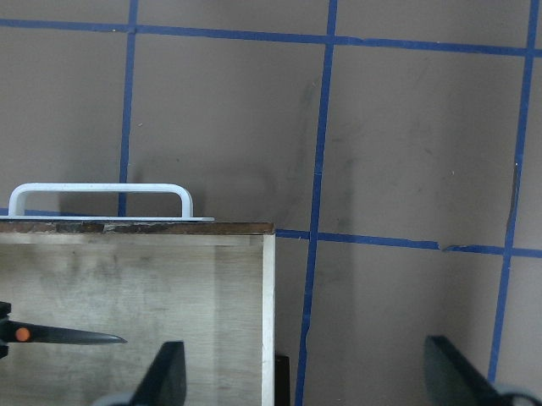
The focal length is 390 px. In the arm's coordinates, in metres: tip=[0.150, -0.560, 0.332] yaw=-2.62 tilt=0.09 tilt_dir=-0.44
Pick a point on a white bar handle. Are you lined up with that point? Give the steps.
White bar handle: at (18, 200)
Where the gripper would land: (298, 245)
Gap right in the picture: about -0.260 m
Gap up in the picture: about 0.063 m
Picture right, in the arm's axes = (cos(yaw), sin(yaw)) = (cos(-2.62), sin(-2.62)) = (-0.867, -0.498)
Picture up, in the arm's axes = (-sin(yaw), cos(yaw)) = (0.498, -0.867)
Move = gap right * picture right + gap up * picture up = -0.260 * (-0.867, -0.498) + 0.063 * (0.498, -0.867) = (0.257, 0.075) m
New position = tip + move = (0.150, -0.560) + (0.257, 0.075) = (0.407, -0.485) m
Distance to move = sqrt(0.257^2 + 0.075^2) = 0.268 m
Lined up (within 0.02 m)? 0.268 >= 0.02, so no
